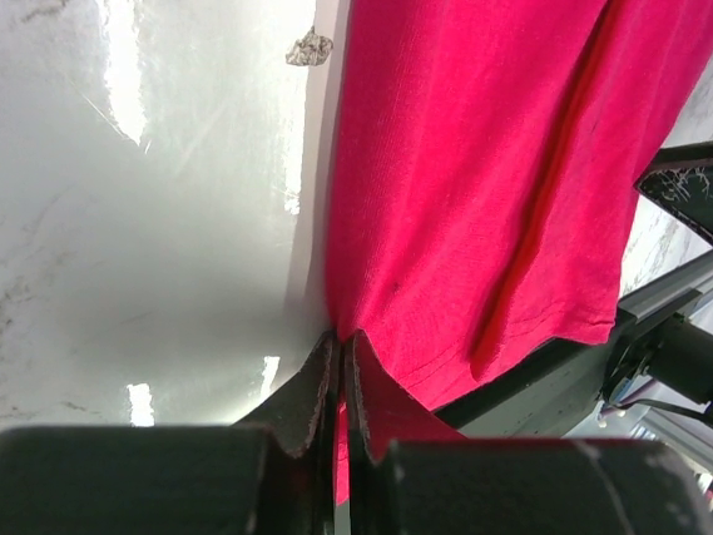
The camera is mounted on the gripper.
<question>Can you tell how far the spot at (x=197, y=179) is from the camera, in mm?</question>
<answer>The spot at (x=197, y=179) sits about 97 millimetres away.</answer>
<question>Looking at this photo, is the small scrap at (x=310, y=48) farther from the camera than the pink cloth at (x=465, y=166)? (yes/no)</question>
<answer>No.</answer>
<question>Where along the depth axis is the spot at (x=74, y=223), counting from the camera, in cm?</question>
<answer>That's 8.6 centimetres.</answer>
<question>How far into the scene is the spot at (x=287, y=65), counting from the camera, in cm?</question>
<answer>The spot at (x=287, y=65) sits about 9.8 centimetres away.</answer>
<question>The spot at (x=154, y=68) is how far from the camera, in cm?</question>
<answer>Approximately 8.3 centimetres.</answer>
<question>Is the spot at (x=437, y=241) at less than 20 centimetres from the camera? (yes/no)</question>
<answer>Yes.</answer>
